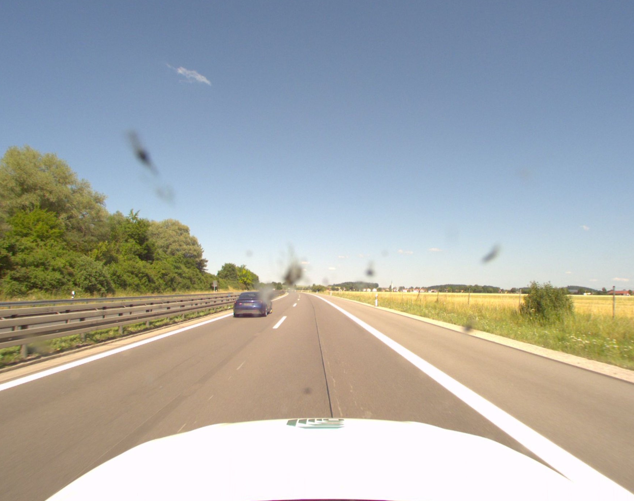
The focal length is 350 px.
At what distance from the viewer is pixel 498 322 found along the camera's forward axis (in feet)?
49.1

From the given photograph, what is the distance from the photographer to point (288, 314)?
21.0 m

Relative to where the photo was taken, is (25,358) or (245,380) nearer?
(245,380)

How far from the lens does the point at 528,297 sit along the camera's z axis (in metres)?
14.9

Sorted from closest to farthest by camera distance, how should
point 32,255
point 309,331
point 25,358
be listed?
point 25,358, point 309,331, point 32,255

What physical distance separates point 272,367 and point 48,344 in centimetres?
617

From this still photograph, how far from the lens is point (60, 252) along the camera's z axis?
1455 inches

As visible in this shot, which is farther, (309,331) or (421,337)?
(309,331)

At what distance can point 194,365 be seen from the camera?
686 centimetres

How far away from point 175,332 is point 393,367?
29.6 ft

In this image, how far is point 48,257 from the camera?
33801 millimetres

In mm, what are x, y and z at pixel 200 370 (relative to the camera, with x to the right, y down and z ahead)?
(-2241, 2271, 6510)

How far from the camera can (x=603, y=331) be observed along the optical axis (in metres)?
10.1

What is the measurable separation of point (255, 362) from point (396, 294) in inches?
1098

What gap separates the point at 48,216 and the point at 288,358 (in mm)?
45060

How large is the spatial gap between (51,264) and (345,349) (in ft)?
120

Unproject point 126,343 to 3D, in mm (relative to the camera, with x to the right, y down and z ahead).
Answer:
(-5553, 2695, 9902)

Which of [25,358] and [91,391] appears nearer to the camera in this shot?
[91,391]

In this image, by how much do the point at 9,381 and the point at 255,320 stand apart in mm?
11724

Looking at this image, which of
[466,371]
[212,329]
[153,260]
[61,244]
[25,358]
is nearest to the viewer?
[466,371]

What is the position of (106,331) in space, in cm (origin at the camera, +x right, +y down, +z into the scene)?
(-684, 261, 1109)

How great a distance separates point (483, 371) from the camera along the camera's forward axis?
6.13 metres

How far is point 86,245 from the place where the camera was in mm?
44824
